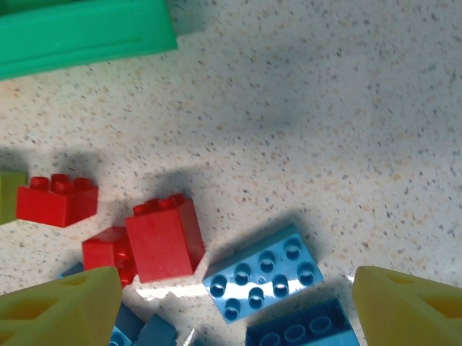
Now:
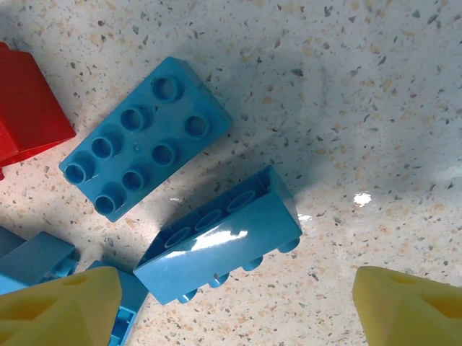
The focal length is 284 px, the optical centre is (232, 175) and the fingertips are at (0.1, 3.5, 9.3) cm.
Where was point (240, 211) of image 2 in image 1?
[327, 339]
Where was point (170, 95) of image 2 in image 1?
[291, 254]
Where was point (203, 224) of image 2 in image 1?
[292, 336]
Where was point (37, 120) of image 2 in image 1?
[196, 248]
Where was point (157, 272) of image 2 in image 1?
out of view
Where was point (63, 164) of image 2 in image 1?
[207, 281]
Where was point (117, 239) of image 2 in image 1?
[211, 329]
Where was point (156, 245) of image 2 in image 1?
[250, 344]
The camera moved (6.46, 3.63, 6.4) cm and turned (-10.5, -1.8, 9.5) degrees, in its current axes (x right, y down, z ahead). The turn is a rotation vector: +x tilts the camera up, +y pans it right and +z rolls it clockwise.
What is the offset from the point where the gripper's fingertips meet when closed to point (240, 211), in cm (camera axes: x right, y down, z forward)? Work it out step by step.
Same point in image 1: (327, 339)
Lens distortion: small
Corrected for the turn = (327, 339) rotated by (10.5, 1.8, -9.5) degrees = (349, 260)
Disparity in x = 349 - 240 = 109 px
Pixels from centre = 349 - 232 = 117 px
Depth = (focal length * move right - pixels from centre * move ahead) / disparity = (284 * 6.46 - 117 * 6.4) / 109 = (1834.64 - 748.8) / 109 = 1085.84 / 109 = 10.0 cm
Right of the camera = (x - centre x) * depth / focal length = (240 - 232) * 10.0 / 284 = 0.3 cm
Down from the camera = (y - centre y) * depth / focal length = (211 - 175) * 10.0 / 284 = 1.3 cm
Offset = (right, down, depth) - fingertips = (0.3, 1.3, 10.0) - (0.1, 3.5, 9.3) = (0.2, -2.2, 0.7) cm
Would the fingertips close on that exact spot? no
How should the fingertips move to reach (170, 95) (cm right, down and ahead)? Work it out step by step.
Same point in image 1: (291, 254)
Lens distortion: small
Corrected for the turn = (291, 254) rotated by (10.5, 1.8, -9.5) degrees = (306, 190)
Disparity in x = 306 - 170 = 136 px
Pixels from centre = 306 - 232 = 74 px
Depth = (focal length * move right - pixels from centre * move ahead) / disparity = (284 * 6.46 - 74 * 6.4) / 136 = (1834.64 - 473.6) / 136 = 1361.04 / 136 = 10.0 cm
Right of the camera = (x - centre x) * depth / focal length = (170 - 232) * 10.0 / 284 = -2.2 cm
Down from the camera = (y - centre y) * depth / focal length = (95 - 175) * 10.0 / 284 = -2.8 cm
Offset = (right, down, depth) - fingertips = (-2.2, -2.8, 10.0) - (0.1, 3.5, 9.3) = (-2.3, -6.3, 0.7) cm
Would the fingertips close on that exact spot? no
